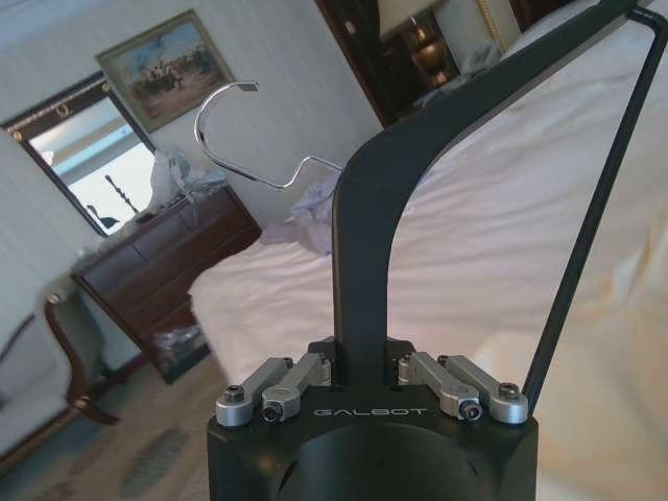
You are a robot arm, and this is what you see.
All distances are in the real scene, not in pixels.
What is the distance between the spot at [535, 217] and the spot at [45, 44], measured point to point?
327 cm
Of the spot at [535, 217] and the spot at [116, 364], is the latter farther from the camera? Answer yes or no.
yes
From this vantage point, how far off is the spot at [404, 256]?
71 cm
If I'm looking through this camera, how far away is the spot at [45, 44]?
266 cm
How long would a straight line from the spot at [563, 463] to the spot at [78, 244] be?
319 cm
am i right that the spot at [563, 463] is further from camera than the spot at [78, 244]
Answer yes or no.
no
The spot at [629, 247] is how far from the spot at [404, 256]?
33 cm
